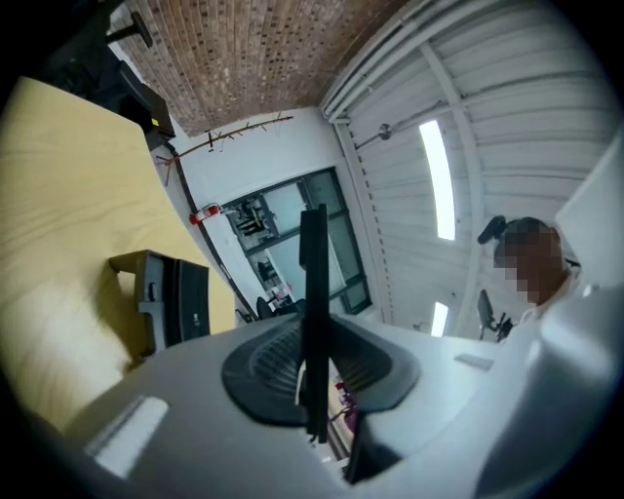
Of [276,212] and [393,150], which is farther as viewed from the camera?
[276,212]

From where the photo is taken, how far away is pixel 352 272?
10.766ft

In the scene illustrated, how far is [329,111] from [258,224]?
2.152 metres

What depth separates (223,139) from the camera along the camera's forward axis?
167.8cm

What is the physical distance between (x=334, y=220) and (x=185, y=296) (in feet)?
9.380

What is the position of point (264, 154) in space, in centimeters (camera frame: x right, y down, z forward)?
(-72.0, -136.2, 195.2)

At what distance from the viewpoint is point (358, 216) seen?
2727mm

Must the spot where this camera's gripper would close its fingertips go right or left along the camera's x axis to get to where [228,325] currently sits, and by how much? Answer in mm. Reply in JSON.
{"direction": "left", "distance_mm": 232}

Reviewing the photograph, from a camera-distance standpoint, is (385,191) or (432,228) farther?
(385,191)

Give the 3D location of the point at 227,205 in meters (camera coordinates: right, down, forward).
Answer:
(-1.347, -0.629, 2.101)

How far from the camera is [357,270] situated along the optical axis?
10.931 ft

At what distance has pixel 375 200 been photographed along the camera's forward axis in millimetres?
2439

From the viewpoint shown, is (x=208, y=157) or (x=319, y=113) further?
(x=319, y=113)

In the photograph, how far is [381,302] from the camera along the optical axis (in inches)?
127.47

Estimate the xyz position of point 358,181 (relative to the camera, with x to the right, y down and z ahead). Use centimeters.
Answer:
(81.3, -112.2, 243.2)

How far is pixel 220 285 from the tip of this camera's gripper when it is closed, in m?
0.444

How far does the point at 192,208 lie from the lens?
1.732 metres

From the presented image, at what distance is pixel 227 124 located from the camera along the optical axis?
1.572 m

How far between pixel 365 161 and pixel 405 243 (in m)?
1.542

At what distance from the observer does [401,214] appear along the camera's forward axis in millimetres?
2058

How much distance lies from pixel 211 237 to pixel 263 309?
4.389ft

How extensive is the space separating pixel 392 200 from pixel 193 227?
2.969 m

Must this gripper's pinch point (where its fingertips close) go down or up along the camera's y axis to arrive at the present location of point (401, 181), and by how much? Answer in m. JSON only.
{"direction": "up", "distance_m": 0.948}

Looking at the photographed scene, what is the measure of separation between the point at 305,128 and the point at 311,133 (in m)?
0.127

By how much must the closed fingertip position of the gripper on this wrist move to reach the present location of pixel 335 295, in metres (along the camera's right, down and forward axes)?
(0.513, 1.092, 3.046)
